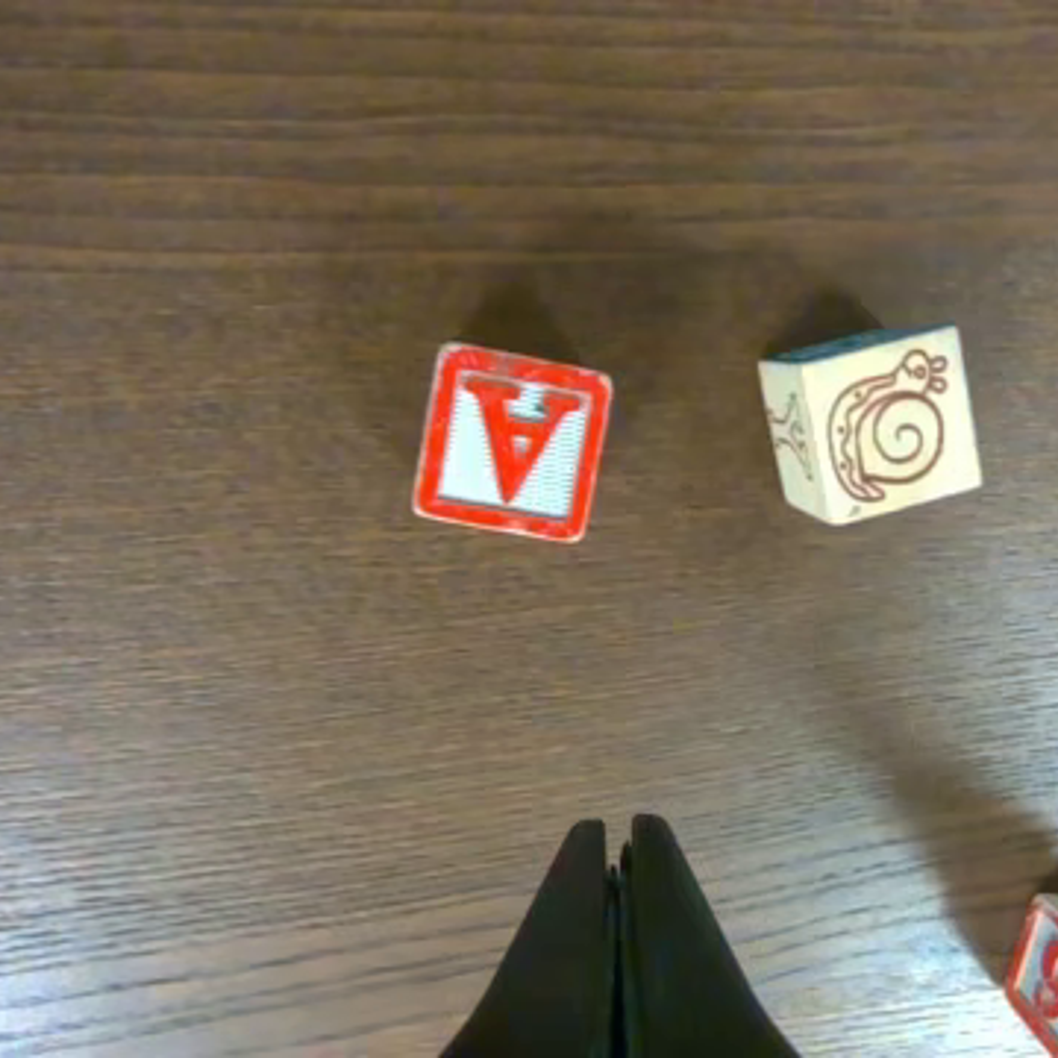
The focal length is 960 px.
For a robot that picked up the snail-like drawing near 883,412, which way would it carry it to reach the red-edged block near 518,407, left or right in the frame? left
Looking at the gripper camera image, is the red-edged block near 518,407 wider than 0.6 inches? yep
